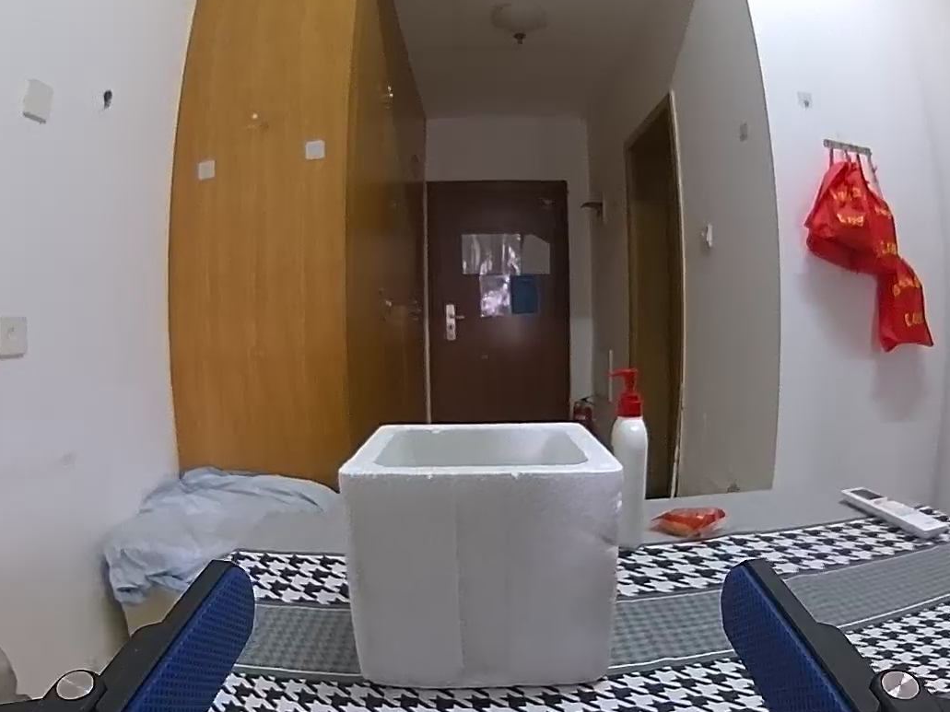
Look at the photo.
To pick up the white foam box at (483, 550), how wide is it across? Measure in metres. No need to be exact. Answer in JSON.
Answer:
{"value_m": 0.18}
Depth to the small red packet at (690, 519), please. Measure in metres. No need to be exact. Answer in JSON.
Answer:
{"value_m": 0.64}
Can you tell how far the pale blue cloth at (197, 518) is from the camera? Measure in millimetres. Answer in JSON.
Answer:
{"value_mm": 1344}
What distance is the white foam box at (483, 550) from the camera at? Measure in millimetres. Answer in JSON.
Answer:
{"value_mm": 350}
